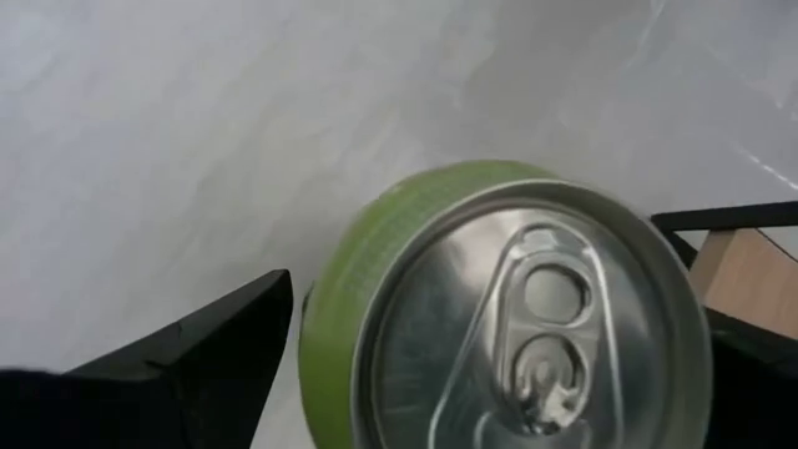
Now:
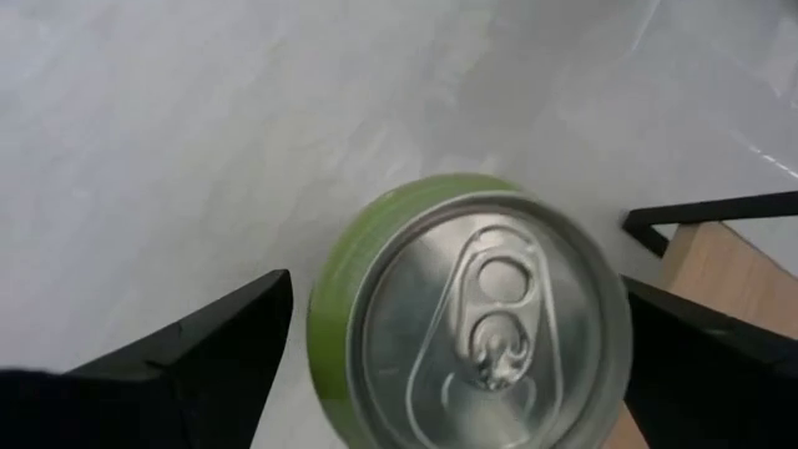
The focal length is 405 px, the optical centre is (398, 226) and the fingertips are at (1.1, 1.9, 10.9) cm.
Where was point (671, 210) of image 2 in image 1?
[698, 215]
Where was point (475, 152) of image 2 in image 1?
[483, 151]
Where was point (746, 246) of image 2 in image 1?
[784, 255]
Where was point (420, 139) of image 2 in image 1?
[426, 135]
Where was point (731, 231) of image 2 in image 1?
[768, 239]
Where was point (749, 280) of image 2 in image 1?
[787, 291]
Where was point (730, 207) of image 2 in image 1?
[764, 214]
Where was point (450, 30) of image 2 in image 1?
[456, 29]
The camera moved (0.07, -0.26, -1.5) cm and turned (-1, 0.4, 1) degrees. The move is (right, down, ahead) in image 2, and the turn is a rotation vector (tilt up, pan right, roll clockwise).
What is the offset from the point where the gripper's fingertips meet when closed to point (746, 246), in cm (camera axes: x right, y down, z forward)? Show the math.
Same point in image 1: (784, 255)
Lens distortion: small
Without the rotation = (784, 255) rotated by (1, -0.4, -1) degrees = (779, 241)
Disparity in x = 779 − 746 = 33 px
Pixels from centre = 779 − 398 = 381 px
Depth = (focal length × move right − pixels from centre × move ahead) / disparity = (405 × 0.07 − 381 × (-1.5)) / 33 = (28.35 − (-571.5)) / 33 = 599.85 / 33 = 18.2 cm
Right of the camera ≈ 15.8 cm
Down from the camera ≈ 0.9 cm
From the fingertips = (right, down, depth) − fingertips = (15.8, 0.9, 18.2) − (1.1, 1.9, 10.9) = (14.7, -1.0, 7.3) cm
Between the fingers? no
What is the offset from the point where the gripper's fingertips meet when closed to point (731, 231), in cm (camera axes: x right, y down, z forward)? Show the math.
Same point in image 1: (768, 239)
Lens distortion: small
Without the rotation = (768, 239) rotated by (1, -0.4, -1) degrees = (763, 225)
Disparity in x = 763 − 731 = 32 px
Pixels from centre = 763 − 398 = 365 px
Depth = (focal length × move right − pixels from centre × move ahead) / disparity = (405 × 0.07 − 365 × (-1.5)) / 32 = (28.35 − (-547.5)) / 32 = 575.85 / 32 = 18.0 cm
Right of the camera ≈ 15.0 cm
Down from the camera ≈ 0.2 cm
From the fingertips = (right, down, depth) − fingertips = (15.0, 0.2, 18.0) − (1.1, 1.9, 10.9) = (13.9, -1.7, 7.1) cm
Between the fingers? no
